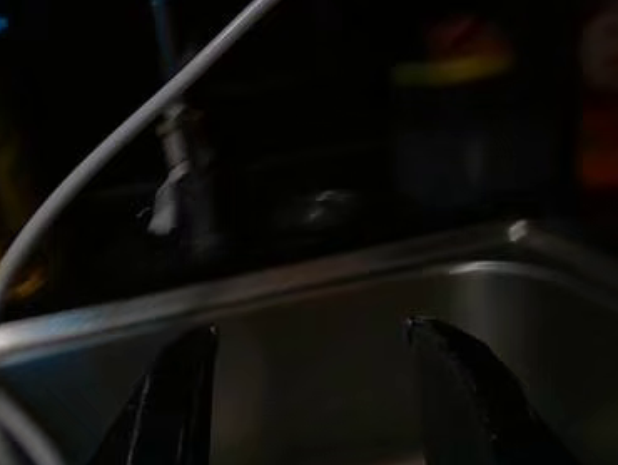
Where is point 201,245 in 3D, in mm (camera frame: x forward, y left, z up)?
(544, 88, -10)

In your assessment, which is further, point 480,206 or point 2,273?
point 480,206

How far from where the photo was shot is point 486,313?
0.518 m

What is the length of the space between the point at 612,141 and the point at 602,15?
0.091 m

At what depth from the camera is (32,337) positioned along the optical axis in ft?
1.561

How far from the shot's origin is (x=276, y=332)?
503mm

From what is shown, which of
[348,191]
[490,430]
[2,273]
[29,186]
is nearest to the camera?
[490,430]

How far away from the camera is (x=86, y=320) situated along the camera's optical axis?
48.8 cm

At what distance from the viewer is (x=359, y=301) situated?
0.511 meters

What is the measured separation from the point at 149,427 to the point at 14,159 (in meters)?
0.462

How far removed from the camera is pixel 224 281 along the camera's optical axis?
0.511 m

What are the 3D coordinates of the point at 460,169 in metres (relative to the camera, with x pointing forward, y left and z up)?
(0.562, -0.123, 0.052)

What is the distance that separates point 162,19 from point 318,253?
211 mm

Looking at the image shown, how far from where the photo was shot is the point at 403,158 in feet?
1.909

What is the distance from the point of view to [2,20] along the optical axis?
494mm

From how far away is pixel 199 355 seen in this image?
0.301 ft

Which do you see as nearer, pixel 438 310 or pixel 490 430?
pixel 490 430

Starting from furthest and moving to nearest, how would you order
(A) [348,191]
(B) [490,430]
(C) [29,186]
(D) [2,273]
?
(A) [348,191] → (C) [29,186] → (D) [2,273] → (B) [490,430]

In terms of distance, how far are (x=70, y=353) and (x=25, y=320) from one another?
0.144ft

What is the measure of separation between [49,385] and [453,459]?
17.47 inches

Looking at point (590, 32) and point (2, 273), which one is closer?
point (2, 273)

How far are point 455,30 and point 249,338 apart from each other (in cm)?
28.3

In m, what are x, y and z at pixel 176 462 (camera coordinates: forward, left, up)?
(0.072, 0.014, -0.025)
